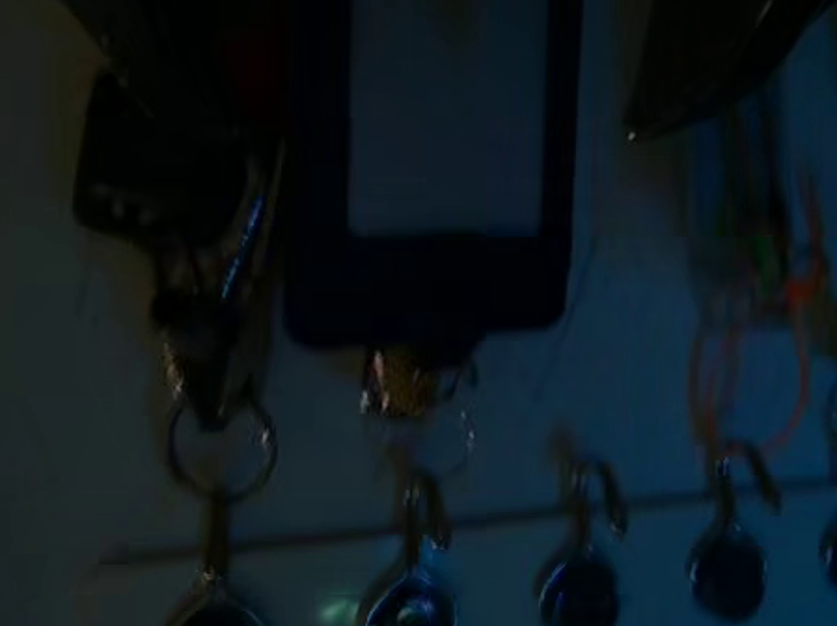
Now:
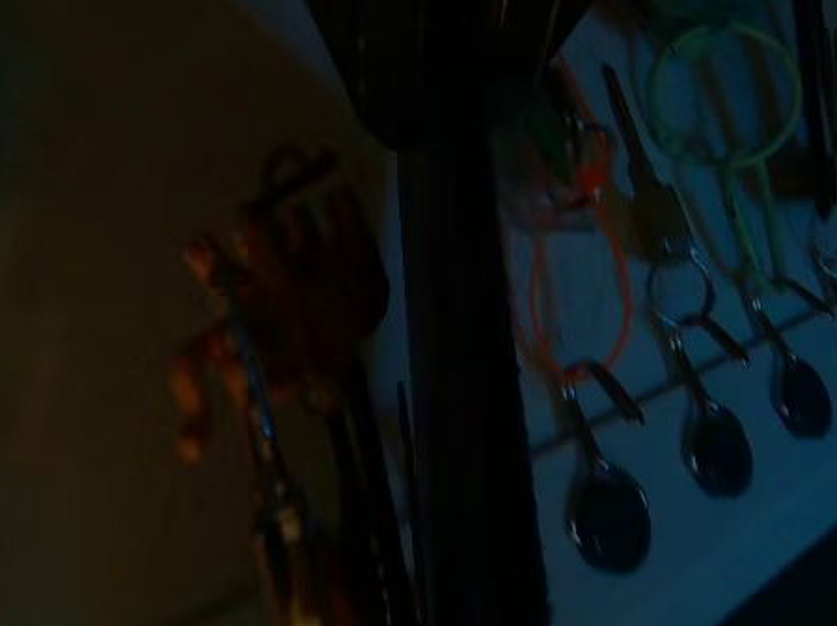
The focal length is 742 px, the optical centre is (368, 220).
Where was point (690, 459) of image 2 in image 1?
[826, 552]
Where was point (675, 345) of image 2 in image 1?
out of view
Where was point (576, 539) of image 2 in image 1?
[693, 579]
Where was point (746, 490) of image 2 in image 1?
out of view
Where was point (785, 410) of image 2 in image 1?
out of view
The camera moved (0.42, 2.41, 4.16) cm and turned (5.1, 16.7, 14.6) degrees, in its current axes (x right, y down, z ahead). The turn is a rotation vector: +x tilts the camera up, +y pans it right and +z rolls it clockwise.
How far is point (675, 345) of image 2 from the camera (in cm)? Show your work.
Match in image 1: out of view, so can't triangulate
Depth by eye ≈ 20.2 cm
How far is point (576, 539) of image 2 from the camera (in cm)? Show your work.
Match in image 1: (693, 579)
Lens distortion: small
Corrected for the turn = (693, 579) rotated by (-5.1, -16.7, -14.6) degrees = (550, 561)
Parallax in x = 550 − 576 = -26 px
Pixels from centre = 550 − 368 = 182 px
Depth = (focal length × move right − pixels from centre × move ahead) / parallax = (742 × 0.42 − 182 × 4.16) / (-26) = (311.64 − 757.12) / (-26) = -445.48 / (-26) = 17.1 cm
